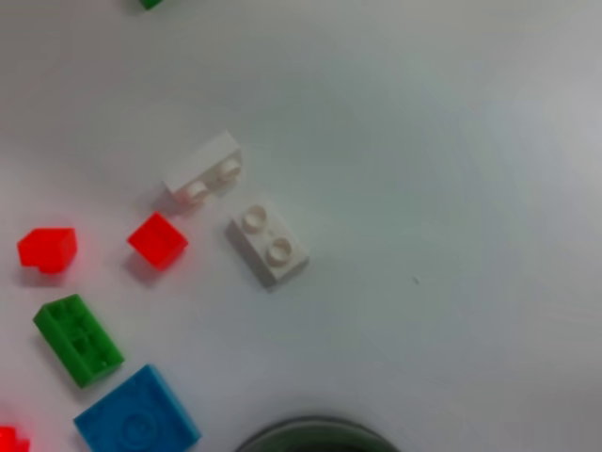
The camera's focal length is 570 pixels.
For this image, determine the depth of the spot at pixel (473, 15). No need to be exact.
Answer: 247 mm
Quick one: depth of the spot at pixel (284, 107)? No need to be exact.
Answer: 239 mm
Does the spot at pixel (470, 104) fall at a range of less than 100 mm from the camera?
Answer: no
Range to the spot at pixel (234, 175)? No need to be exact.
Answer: 232 mm
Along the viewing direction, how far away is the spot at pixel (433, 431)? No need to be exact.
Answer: 208 mm
